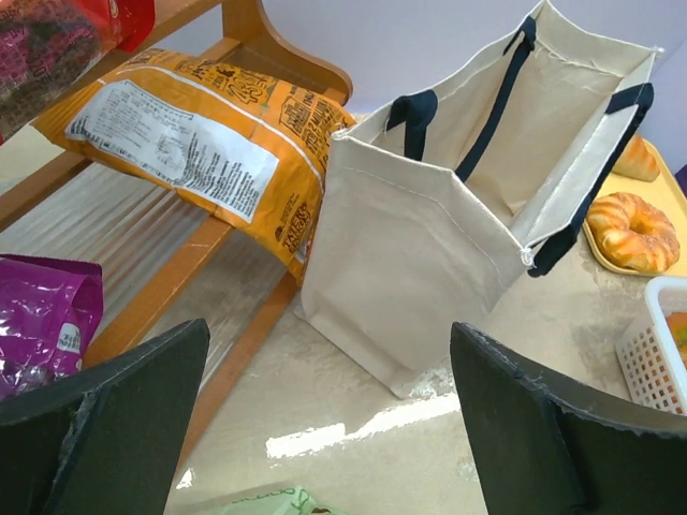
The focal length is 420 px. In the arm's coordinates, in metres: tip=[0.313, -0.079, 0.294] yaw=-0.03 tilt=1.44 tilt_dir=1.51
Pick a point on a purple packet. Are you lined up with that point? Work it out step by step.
Purple packet: at (50, 297)
Where the gripper would land if lowered vertically: (283, 460)
Gap right in the picture: about -0.131 m
Gap up in the picture: about 0.040 m
Picture right, in the arm's axes = (cos(yaw), sin(yaw)) = (cos(-0.03), sin(-0.03)) = (1.000, -0.030)
Picture up, in the arm's axes = (-sin(yaw), cos(yaw)) = (0.030, 1.000)
Move = gap right * picture right + gap up * picture up = -0.131 * (1.000, -0.030) + 0.040 * (0.030, 1.000) = (-0.130, 0.044) m
New position = tip + move = (0.313, -0.079) + (-0.130, 0.044) = (0.183, -0.035) m
Length of the move = sqrt((-0.130)^2 + 0.044^2) = 0.137 m
Lined up (within 0.02 m)? 0.137 >= 0.02, so no
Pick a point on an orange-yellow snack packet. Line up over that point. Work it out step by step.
Orange-yellow snack packet: at (228, 134)
Where the gripper would land if lowered vertically: (283, 460)
Gap right in the picture: about -0.069 m
Gap up in the picture: about 0.200 m
Picture right, in the arm's axes = (cos(yaw), sin(yaw)) = (cos(-0.03), sin(-0.03)) = (1.000, -0.030)
Picture up, in the arm's axes = (-sin(yaw), cos(yaw)) = (0.030, 1.000)
Move = gap right * picture right + gap up * picture up = -0.069 * (1.000, -0.030) + 0.200 * (0.030, 1.000) = (-0.063, 0.202) m
New position = tip + move = (0.313, -0.079) + (-0.063, 0.202) = (0.250, 0.123) m
Length of the move = sqrt((-0.063)^2 + 0.202^2) = 0.212 m
Already lined up (within 0.02 m)? 0.212 >= 0.02, so no
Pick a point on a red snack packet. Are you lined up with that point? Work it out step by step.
Red snack packet: at (54, 40)
Where the gripper would land if lowered vertically: (283, 460)
Gap right in the picture: about -0.102 m
Gap up in the picture: about 0.080 m
Picture right, in the arm's axes = (cos(yaw), sin(yaw)) = (cos(-0.03), sin(-0.03)) = (1.000, -0.030)
Picture up, in the arm's axes = (-sin(yaw), cos(yaw)) = (0.030, 1.000)
Move = gap right * picture right + gap up * picture up = -0.102 * (1.000, -0.030) + 0.080 * (0.030, 1.000) = (-0.100, 0.083) m
New position = tip + move = (0.313, -0.079) + (-0.100, 0.083) = (0.213, 0.004) m
Length of the move = sqrt((-0.100)^2 + 0.083^2) = 0.130 m
Lined up (within 0.02 m)? 0.130 >= 0.02, so no
